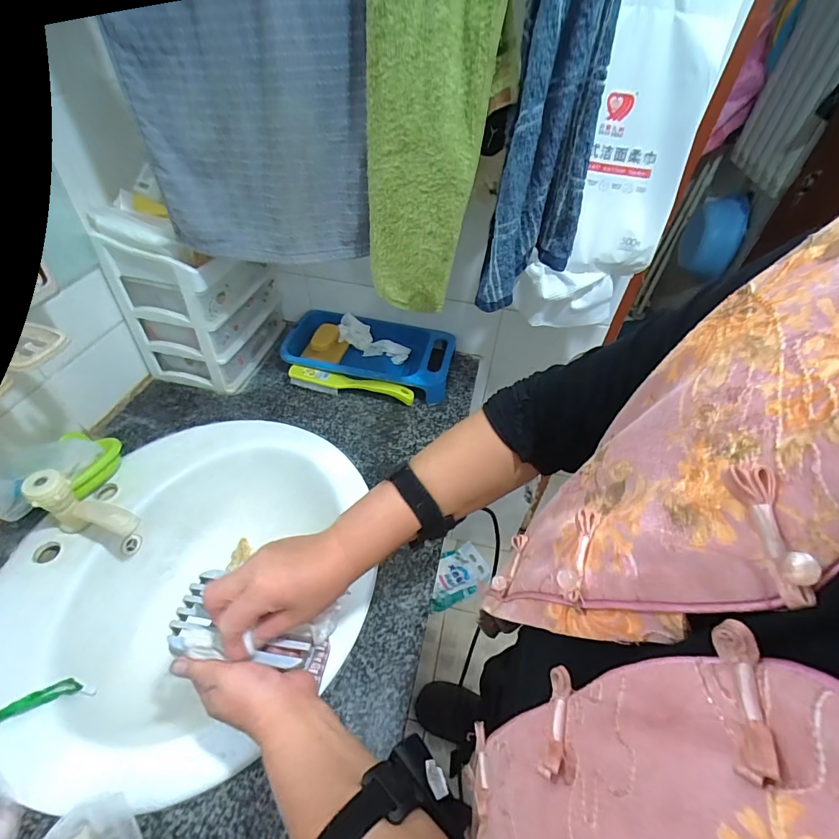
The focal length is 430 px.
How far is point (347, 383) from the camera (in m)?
0.778
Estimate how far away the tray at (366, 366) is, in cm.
85.7
